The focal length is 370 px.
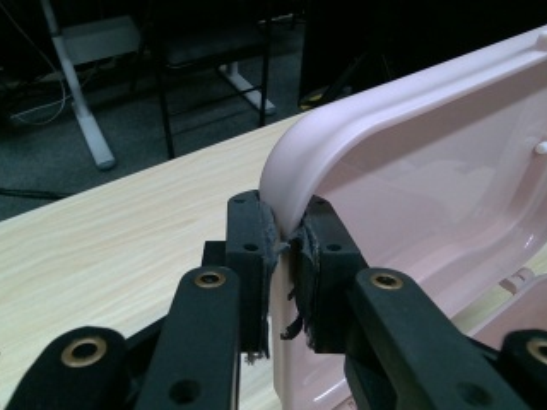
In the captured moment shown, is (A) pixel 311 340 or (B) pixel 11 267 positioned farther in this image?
(B) pixel 11 267

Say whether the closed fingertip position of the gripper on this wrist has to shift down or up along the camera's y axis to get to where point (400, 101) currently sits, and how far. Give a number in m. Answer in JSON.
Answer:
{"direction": "up", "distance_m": 0.035}

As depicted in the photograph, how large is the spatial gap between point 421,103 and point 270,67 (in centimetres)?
208.3

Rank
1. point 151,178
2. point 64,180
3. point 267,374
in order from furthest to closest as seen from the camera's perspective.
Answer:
point 64,180, point 151,178, point 267,374

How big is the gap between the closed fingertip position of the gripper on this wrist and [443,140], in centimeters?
11.5

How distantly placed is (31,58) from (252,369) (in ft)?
6.171

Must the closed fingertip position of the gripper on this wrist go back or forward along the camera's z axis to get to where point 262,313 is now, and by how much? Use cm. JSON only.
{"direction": "back", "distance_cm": 3.4}

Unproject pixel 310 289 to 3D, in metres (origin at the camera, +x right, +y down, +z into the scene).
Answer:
(0.008, 0.019, 0.082)

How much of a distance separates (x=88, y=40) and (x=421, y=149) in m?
1.574

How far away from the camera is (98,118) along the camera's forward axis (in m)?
1.616

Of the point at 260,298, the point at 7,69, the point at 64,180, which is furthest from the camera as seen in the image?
the point at 7,69

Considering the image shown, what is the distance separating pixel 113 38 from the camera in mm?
1431

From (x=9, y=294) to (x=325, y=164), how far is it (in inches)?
15.38

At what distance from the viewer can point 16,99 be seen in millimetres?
1680

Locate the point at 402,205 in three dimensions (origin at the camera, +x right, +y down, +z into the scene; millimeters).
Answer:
(64, 0, 192)

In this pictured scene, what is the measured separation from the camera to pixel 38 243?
1.294 feet

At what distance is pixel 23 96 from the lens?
5.584 ft

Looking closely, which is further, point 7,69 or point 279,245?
point 7,69

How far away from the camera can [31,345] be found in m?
0.318

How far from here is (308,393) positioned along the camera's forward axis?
0.186 metres

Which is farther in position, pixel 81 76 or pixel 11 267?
pixel 81 76

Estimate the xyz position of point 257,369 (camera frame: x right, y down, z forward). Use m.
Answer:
(-0.015, 0.144, 0.322)

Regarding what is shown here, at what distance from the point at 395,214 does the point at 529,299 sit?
0.154m

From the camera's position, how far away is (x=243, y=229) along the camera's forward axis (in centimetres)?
8.8

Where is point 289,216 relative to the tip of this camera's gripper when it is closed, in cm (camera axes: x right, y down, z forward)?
(0.4, -0.5, -1.7)

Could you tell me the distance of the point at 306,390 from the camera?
0.185 m

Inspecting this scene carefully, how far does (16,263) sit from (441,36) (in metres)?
1.290
